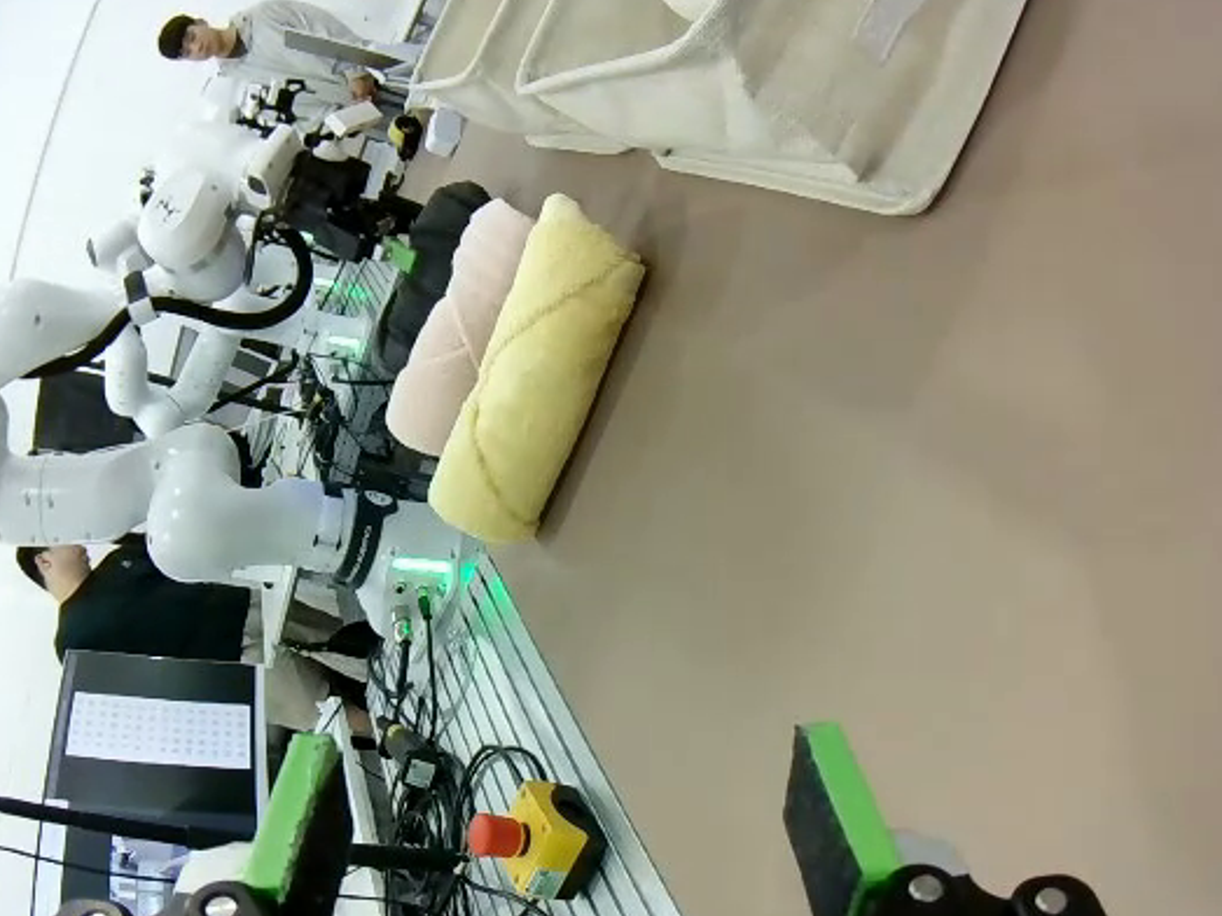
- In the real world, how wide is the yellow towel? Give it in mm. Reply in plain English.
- 76 mm wide.
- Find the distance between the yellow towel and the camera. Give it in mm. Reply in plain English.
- It's about 504 mm away.
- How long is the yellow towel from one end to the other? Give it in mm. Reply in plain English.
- About 216 mm, I think.
